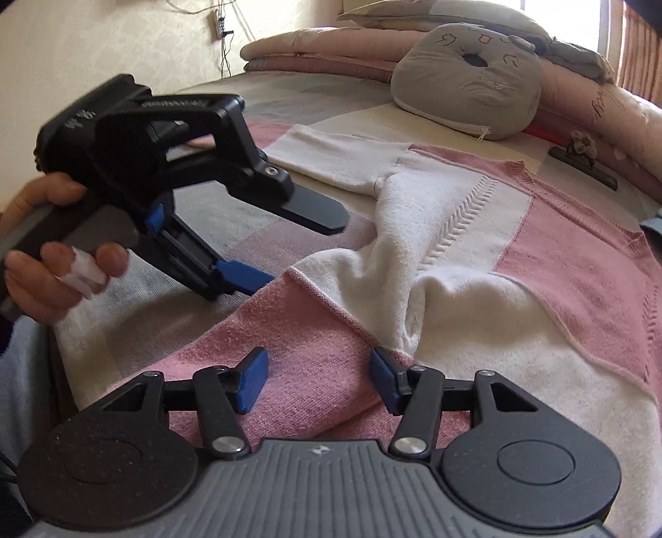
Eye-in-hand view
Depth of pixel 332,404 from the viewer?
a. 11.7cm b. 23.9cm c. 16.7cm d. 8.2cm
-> a
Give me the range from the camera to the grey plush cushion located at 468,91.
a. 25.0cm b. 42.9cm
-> b
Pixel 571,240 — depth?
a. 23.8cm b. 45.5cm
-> a
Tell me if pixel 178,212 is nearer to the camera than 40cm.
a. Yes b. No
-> a
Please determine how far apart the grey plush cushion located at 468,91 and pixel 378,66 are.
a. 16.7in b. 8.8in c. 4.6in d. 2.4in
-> a
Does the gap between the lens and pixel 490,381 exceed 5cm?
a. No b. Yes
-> b
